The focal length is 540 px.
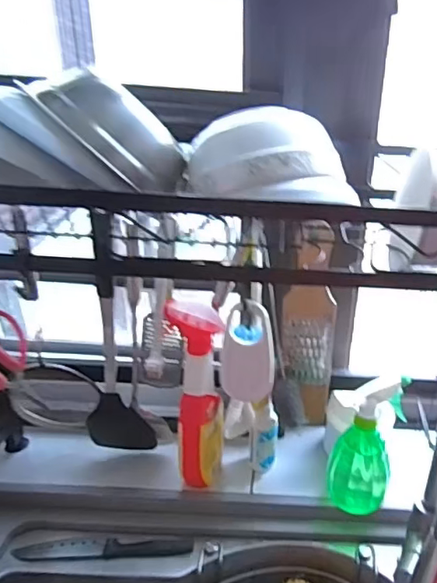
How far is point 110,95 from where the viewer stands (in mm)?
490

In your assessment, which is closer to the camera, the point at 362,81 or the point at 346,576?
the point at 362,81

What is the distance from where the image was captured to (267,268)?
0.684 meters

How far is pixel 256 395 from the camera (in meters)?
0.461

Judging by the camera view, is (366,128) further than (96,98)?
Yes

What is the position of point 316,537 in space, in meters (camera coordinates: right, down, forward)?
(0.142, 0.352, 0.743)

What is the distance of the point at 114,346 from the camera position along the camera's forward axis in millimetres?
754

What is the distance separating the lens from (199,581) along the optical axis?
709 millimetres

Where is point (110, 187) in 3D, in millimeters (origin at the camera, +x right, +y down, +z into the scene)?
(-81, -82, 466)

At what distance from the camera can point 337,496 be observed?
712mm

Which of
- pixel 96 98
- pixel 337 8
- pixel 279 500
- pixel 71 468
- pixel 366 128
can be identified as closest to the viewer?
pixel 96 98

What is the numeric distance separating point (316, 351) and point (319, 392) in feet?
0.205

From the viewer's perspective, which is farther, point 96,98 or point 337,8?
point 337,8

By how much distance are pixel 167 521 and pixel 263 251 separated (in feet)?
1.327

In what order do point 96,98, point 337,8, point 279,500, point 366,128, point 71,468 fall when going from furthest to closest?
point 71,468, point 279,500, point 366,128, point 337,8, point 96,98

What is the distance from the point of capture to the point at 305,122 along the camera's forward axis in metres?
0.490

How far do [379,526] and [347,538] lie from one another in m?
0.048

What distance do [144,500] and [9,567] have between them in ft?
0.595

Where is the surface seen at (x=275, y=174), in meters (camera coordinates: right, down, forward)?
(0.051, -0.095, 0.453)

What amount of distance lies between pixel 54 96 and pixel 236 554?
0.594 metres

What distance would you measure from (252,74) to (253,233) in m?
0.191

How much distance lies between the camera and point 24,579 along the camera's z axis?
0.750 metres

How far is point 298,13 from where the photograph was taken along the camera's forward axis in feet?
1.980
